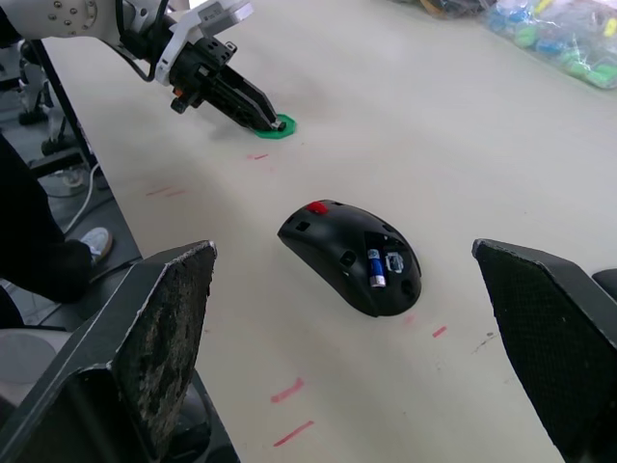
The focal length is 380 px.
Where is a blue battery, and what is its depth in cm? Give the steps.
Position in the image: (378, 280)
Endpoints: (372, 248), (378, 287)
Size in pixels = √((378 − 372)² + (287 − 248)²) = 39 px
True size ≈ 2.4 cm
Depth = focal length × true size / size in pixels = 380 × 2.4 / 39 = 23.4 cm
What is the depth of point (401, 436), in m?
0.193
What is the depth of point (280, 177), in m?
0.343
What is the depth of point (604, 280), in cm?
26.2
